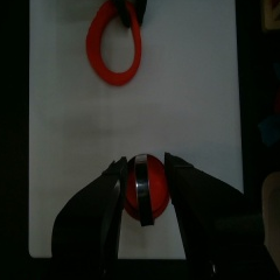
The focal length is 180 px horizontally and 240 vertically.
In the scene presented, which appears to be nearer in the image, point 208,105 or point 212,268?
point 212,268

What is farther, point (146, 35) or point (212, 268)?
point (146, 35)

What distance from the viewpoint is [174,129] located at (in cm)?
22.5

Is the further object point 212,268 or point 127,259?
point 127,259

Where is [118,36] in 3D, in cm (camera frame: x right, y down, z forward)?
(-2.8, -9.9, 23.3)

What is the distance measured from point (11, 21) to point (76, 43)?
96 mm

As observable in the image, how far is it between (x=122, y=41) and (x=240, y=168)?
0.188m

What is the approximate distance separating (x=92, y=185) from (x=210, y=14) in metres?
0.221

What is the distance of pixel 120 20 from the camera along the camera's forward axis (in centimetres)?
23.4

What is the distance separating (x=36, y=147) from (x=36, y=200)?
5.0 centimetres

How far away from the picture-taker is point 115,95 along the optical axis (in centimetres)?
23.0

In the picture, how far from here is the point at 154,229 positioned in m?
0.220

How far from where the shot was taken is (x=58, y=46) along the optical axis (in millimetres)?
237

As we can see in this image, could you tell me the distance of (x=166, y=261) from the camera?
8.56 inches

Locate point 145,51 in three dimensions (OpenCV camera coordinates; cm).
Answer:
(0.7, -8.3, 23.2)

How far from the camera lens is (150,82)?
22.9cm

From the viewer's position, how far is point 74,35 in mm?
236

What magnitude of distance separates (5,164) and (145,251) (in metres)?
0.199

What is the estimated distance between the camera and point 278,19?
0.218 m

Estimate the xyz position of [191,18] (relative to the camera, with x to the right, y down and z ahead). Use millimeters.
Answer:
(65, -115, 230)

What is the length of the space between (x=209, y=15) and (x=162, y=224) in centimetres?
20.2
